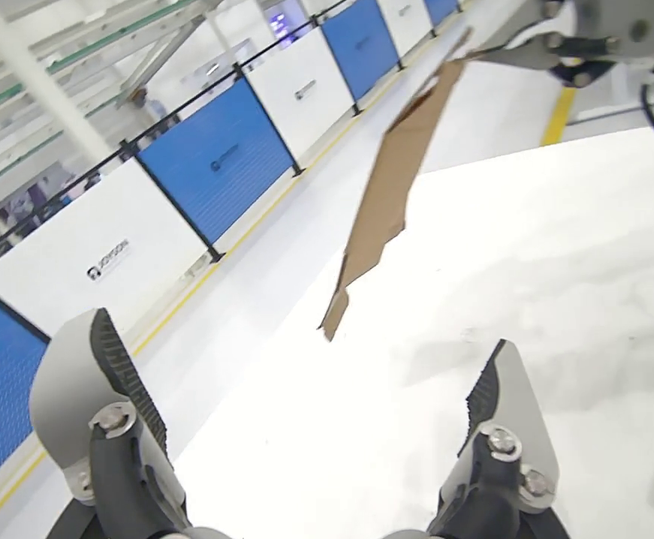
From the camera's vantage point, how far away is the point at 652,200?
1.390 ft

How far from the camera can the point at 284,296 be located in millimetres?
2158

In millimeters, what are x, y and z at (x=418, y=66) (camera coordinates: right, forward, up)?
(1141, 4930, 2531)

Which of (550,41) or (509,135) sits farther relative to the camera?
(509,135)

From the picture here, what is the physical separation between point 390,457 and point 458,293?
22.4cm

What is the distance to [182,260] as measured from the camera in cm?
307.6

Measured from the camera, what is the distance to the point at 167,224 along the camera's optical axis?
2.965 meters

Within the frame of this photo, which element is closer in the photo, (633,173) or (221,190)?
(633,173)

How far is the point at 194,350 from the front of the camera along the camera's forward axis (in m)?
2.201

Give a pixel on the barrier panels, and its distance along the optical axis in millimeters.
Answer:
(212,155), 3282 millimeters

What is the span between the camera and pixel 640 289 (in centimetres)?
34.4

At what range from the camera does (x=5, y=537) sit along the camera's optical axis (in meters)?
1.540

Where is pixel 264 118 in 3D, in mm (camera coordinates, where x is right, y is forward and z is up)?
(-610, 3698, 1455)

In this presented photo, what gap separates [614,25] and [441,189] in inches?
17.97

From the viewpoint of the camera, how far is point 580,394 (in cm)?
29.3

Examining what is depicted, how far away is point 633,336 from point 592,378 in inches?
2.20

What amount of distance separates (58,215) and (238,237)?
4.929ft

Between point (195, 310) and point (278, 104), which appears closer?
point (195, 310)
